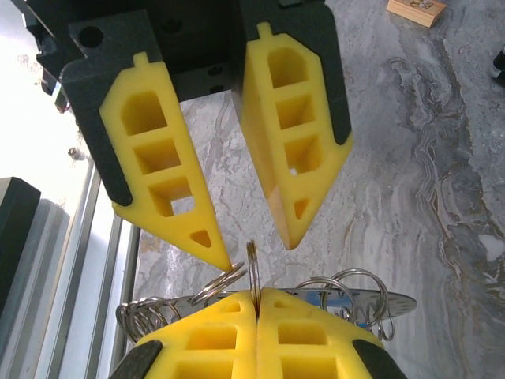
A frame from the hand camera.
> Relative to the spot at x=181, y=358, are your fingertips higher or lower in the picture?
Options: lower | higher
higher
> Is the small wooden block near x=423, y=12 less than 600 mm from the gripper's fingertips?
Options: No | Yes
Yes
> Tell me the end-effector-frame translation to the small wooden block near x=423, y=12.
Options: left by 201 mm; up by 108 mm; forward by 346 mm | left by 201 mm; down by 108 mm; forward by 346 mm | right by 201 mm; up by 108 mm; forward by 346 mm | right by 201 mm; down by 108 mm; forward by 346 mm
right by 201 mm; up by 108 mm; forward by 346 mm
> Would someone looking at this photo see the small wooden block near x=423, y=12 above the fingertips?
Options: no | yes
yes
